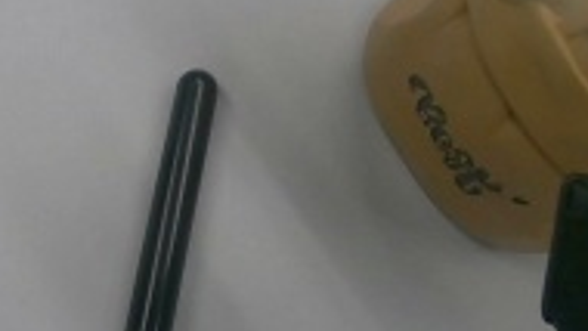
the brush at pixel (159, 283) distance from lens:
16.8 cm
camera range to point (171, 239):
17.1 cm
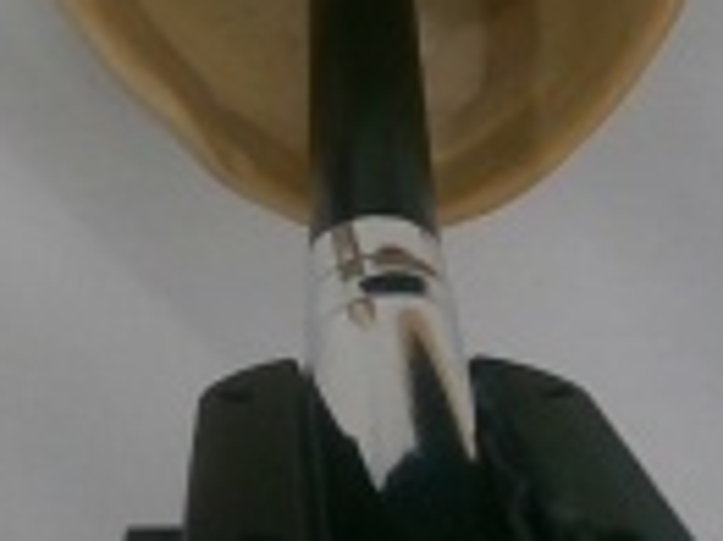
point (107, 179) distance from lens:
21.5 cm
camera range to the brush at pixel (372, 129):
12.7 cm
